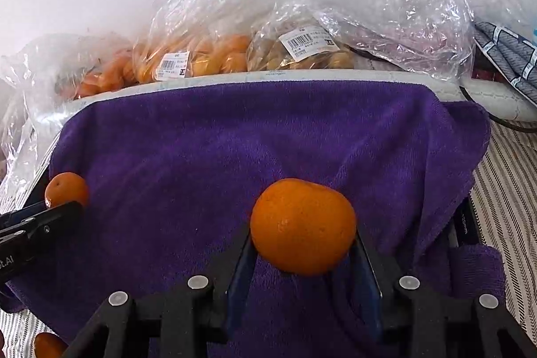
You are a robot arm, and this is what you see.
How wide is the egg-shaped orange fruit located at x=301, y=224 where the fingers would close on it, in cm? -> 4.2 centimetres.
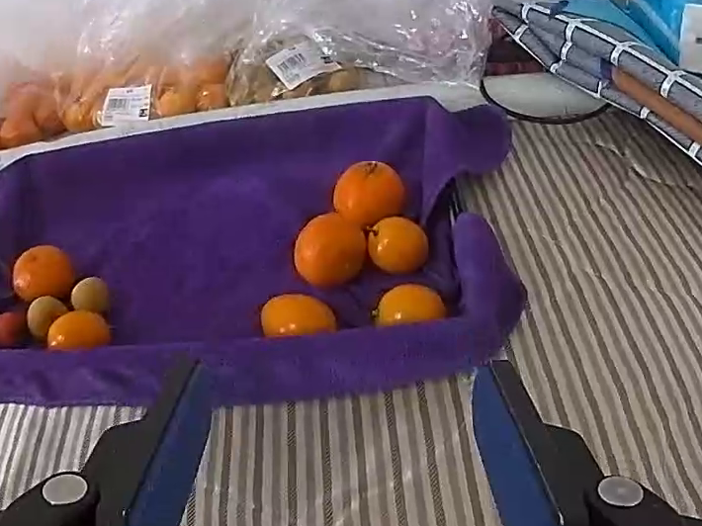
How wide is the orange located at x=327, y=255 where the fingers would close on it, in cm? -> 3.8 centimetres.
